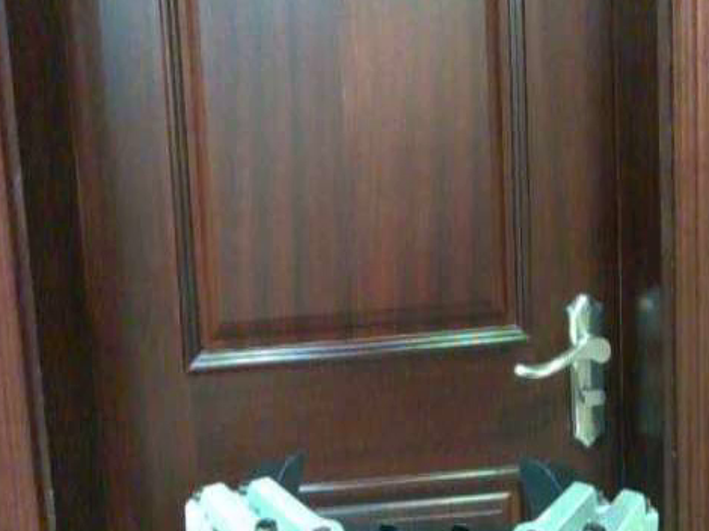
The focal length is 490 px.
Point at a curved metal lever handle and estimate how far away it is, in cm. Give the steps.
Position in the image: (595, 349)
Endpoints: (514, 369), (610, 346)
Span in the image = √((610 - 514)² + (369 - 346)²) = 99 px
Actual span ≈ 11.4 cm
Distance = focal length × actual span / span in the image = 490 × 11.4 / 99 = 56.4 cm
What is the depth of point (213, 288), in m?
0.619
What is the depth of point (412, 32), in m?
0.606
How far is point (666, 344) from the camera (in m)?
0.530
